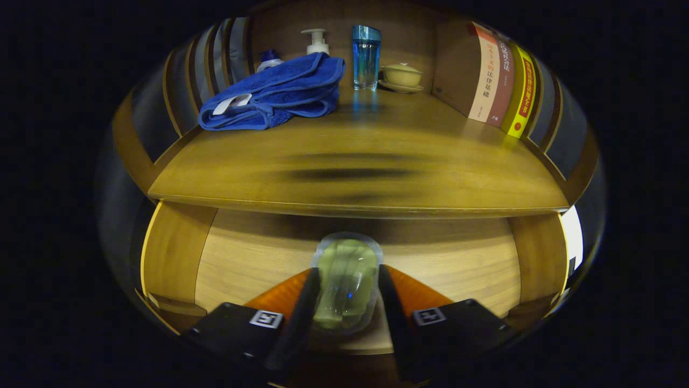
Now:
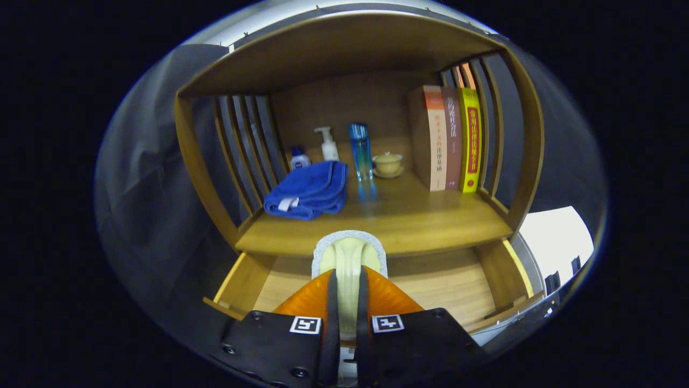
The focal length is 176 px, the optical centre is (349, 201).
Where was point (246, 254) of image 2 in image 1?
[165, 204]
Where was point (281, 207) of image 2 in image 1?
[218, 110]
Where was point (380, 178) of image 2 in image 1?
[388, 90]
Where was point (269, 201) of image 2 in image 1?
[206, 107]
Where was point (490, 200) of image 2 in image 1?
[542, 155]
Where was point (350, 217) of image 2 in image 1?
[346, 127]
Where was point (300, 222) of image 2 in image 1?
[249, 135]
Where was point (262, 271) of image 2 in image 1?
[196, 230]
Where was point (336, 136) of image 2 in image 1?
[331, 41]
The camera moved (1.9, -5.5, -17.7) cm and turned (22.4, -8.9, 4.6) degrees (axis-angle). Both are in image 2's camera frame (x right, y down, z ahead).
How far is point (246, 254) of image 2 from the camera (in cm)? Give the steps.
Same point in image 1: (165, 204)
Lens distortion: too large to triangulate
Depth by eye ≈ 31.7 cm
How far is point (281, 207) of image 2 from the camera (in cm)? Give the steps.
Same point in image 1: (218, 110)
Lens distortion: too large to triangulate
Depth by eye ≈ 35.3 cm
